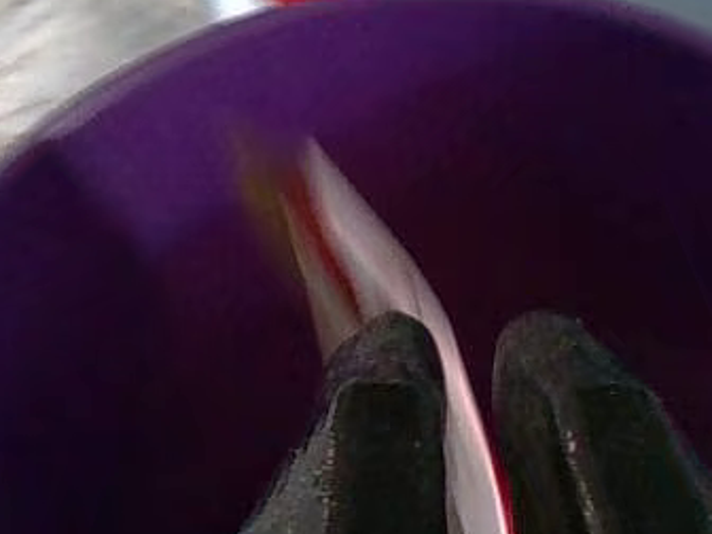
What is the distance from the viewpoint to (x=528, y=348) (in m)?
0.084

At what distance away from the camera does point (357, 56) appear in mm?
278

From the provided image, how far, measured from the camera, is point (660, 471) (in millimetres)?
66

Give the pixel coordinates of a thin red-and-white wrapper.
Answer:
[374,263]

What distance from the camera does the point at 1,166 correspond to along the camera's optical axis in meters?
0.252

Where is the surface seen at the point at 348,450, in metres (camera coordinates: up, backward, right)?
(-0.015, -0.069, -0.001)

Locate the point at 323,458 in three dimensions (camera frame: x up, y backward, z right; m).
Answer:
(-0.015, -0.069, -0.003)

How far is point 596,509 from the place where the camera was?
0.064 metres

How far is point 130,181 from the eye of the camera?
27.8cm

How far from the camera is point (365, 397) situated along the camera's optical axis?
7.5 cm

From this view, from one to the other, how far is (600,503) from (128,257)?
24.6 cm

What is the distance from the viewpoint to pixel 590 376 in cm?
7.6

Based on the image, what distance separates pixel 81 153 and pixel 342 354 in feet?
0.647

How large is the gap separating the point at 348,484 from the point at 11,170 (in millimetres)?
215
